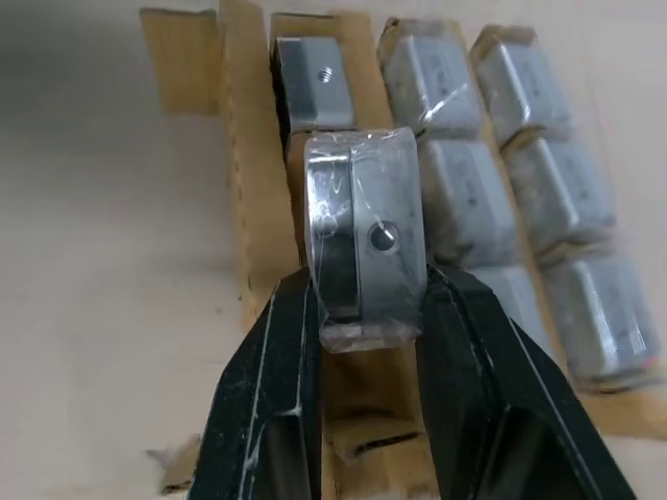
Prompt: Can you tell how far the point at (465, 246) is from the camera?
Response: 0.134 m

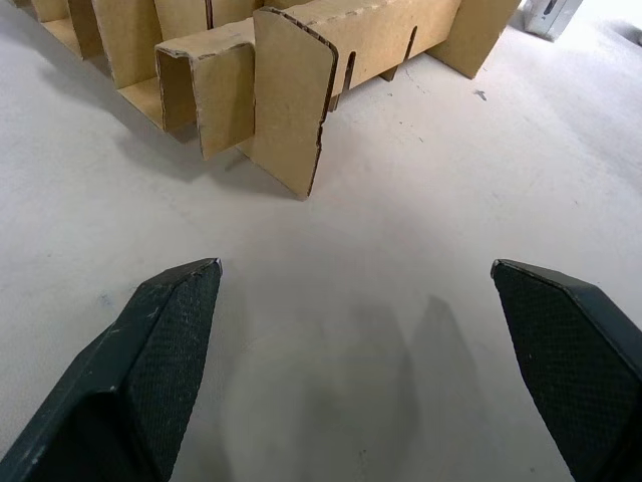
Prompt: Can you tell how far the point at (66, 157) is from the camera?
Response: 0.115 m

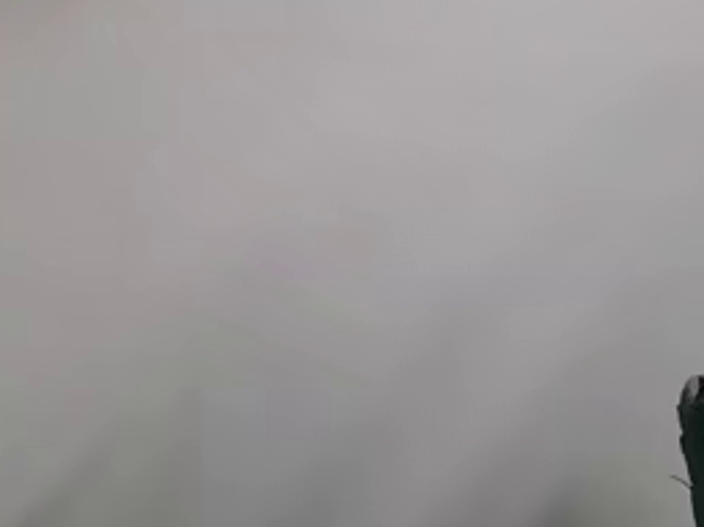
Prompt: Can you tell how far the point at (267, 449) is from the camera?
Response: 0.170 m

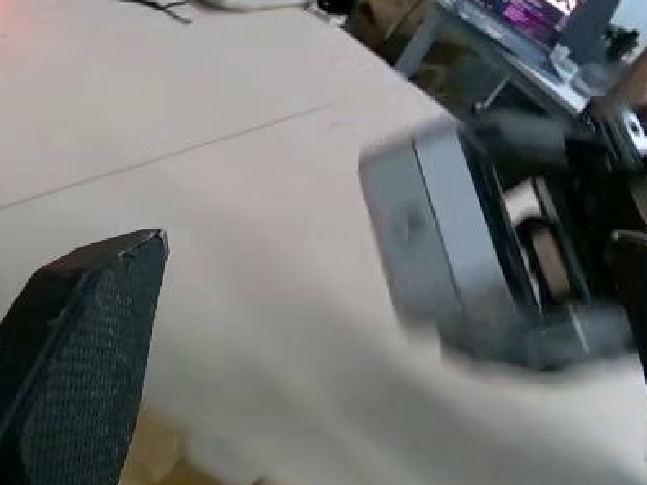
Prompt: Can you tell how far the point at (472, 280) is from the camera?
Response: 0.135 m

